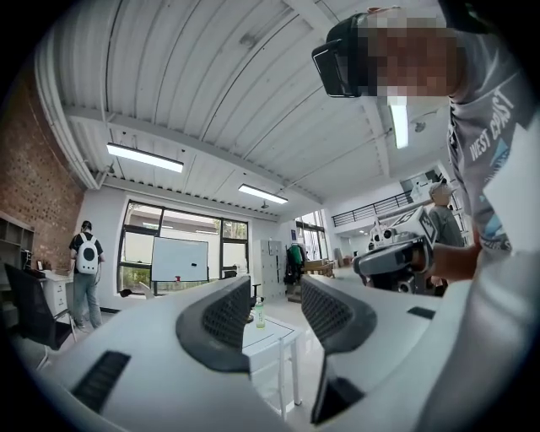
What's the spatial distance between the green bottle at column 259, row 315 and the spot at pixel column 339, row 253? Report lengths in centimetres. Reply in plain English.
Roughly 777 cm in a straight line.
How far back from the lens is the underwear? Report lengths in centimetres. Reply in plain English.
This photo doesn't show any underwear.
